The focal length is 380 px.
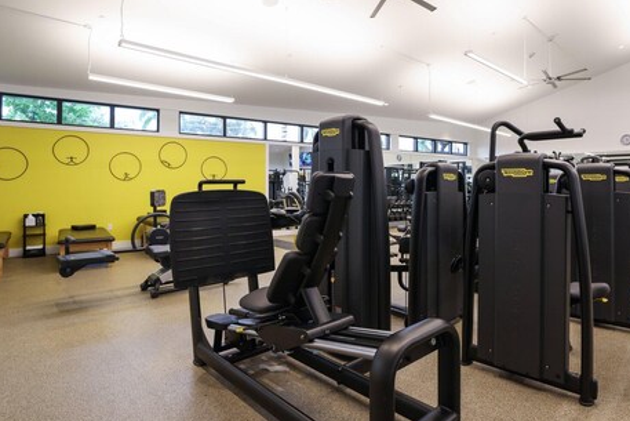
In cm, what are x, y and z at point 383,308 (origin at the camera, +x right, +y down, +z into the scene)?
(45, 61, 242)

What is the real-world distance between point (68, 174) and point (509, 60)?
9.45 metres

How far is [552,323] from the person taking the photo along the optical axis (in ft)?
6.82

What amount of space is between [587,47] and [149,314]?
10.3 metres

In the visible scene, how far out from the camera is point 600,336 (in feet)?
9.63

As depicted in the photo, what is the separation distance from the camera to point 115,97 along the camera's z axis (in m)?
7.65

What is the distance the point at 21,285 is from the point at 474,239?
17.9ft

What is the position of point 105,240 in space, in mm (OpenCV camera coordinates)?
(-3292, 451, 6285)

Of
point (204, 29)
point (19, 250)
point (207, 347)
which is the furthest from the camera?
point (19, 250)

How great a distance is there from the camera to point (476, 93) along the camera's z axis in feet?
32.6

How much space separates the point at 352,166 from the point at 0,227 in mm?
7220

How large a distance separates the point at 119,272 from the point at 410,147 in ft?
31.0

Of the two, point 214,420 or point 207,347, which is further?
point 207,347

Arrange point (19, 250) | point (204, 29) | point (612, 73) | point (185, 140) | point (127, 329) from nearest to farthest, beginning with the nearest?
point (127, 329)
point (204, 29)
point (19, 250)
point (185, 140)
point (612, 73)

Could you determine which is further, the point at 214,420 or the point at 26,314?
the point at 26,314

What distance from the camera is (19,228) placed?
701 cm

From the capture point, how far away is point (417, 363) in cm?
261

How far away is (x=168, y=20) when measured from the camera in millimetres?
5342

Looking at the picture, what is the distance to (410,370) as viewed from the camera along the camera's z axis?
8.23ft

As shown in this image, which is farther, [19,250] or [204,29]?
[19,250]

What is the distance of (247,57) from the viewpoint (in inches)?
262

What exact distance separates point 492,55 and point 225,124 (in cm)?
628

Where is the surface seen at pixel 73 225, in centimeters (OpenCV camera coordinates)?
(-440, 24, 731)
